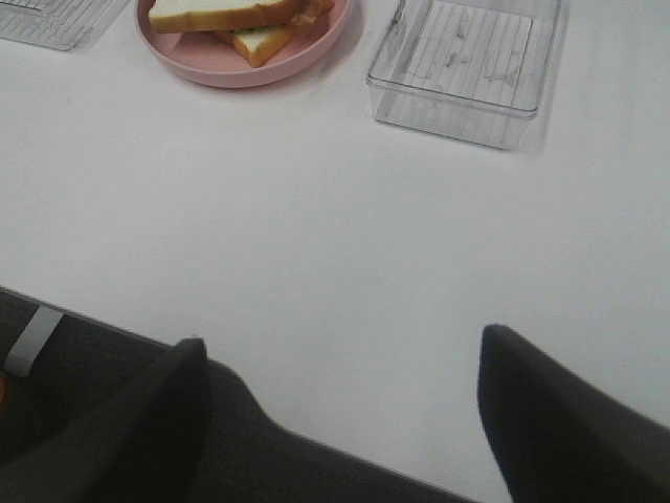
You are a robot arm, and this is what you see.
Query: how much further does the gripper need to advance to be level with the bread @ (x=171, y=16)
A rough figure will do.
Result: 0.39m from the fingertips.
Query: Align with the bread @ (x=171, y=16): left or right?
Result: Left, that's it.
